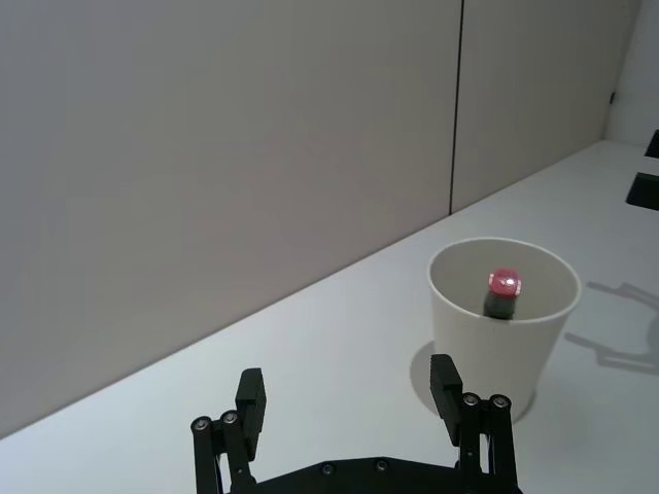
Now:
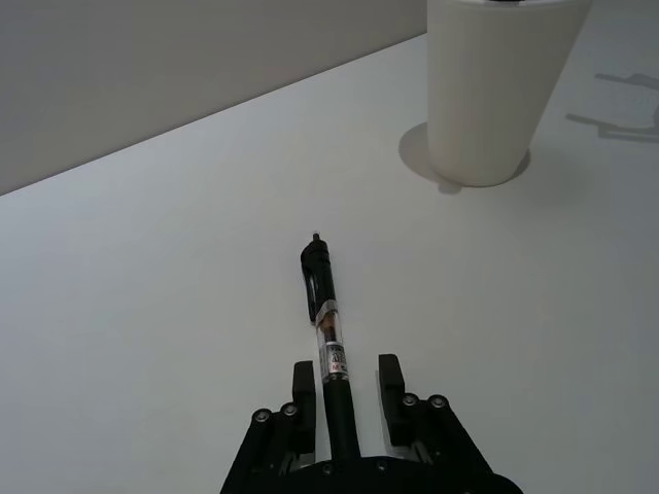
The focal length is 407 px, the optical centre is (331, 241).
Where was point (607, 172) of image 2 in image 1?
[611, 411]
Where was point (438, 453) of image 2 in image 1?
on the gripper
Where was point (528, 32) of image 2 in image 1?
[519, 339]
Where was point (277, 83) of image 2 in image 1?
[296, 293]
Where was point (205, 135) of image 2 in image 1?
[229, 353]
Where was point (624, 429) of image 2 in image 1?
out of view
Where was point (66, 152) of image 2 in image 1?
[102, 382]
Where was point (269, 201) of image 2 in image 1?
[288, 440]
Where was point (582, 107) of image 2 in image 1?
[579, 324]
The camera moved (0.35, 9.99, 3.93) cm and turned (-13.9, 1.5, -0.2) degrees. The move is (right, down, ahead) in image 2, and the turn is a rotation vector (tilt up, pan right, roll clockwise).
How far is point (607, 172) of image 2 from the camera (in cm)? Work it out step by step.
Match in image 1: (611, 411)
Lens distortion: small
Corrected for the turn = (611, 411) rotated by (13.9, -1.5, 0.2) degrees = (578, 303)
Shift in y = 303 - 172 = 131 px
Pixels from centre = 303 - 241 = 62 px
Depth = (focal length × move down - pixels from centre × move ahead) / shift = (407 × 9.99 - 62 × 3.93) / 131 = (4065.93 - 243.66) / 131 = 3822.27 / 131 = 29.2 cm
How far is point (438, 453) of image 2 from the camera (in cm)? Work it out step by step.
Match in image 1: it moves with the camera, so can't triangulate
Estimated depth ≈ 13.0 cm
